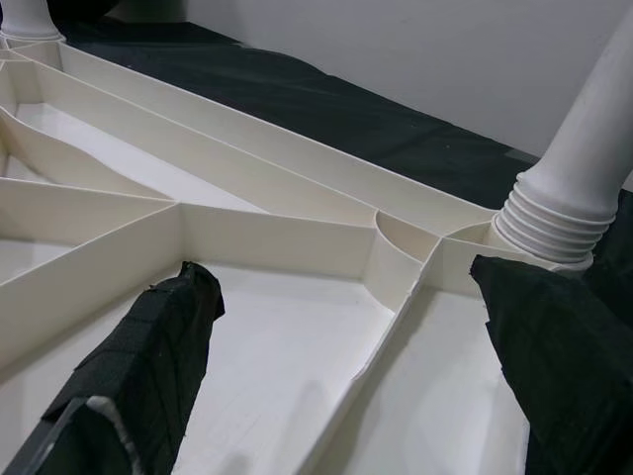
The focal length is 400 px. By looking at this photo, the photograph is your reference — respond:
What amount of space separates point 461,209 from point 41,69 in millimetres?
394

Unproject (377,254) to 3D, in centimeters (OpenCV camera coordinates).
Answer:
(3.3, 1.0, 22.6)

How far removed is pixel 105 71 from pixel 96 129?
8.0cm

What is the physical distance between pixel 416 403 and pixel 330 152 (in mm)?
191

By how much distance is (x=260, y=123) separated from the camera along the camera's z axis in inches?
12.65

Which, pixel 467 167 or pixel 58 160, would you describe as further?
pixel 467 167

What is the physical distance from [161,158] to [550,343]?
0.32 meters

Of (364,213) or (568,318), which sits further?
(364,213)

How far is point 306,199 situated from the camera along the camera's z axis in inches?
10.78

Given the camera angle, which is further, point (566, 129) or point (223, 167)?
point (223, 167)

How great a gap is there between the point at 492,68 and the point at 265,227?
1.353 feet

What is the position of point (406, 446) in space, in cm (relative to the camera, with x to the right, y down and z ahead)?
(3.1, 7.6, 14.3)

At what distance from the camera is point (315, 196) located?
27.1 cm

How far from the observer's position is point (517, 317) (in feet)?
0.27

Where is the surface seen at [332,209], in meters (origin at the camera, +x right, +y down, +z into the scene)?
(0.009, -0.018, 0.265)

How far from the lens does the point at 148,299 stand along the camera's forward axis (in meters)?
0.08

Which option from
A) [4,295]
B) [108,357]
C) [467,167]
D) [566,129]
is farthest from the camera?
[467,167]

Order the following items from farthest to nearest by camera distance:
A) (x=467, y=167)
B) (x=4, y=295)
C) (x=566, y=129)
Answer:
1. (x=467, y=167)
2. (x=566, y=129)
3. (x=4, y=295)

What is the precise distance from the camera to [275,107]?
0.52m

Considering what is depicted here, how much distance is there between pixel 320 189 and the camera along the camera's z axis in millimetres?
268

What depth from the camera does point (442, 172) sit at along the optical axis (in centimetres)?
41.2

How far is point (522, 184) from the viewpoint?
238 millimetres

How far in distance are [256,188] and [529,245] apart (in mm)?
183
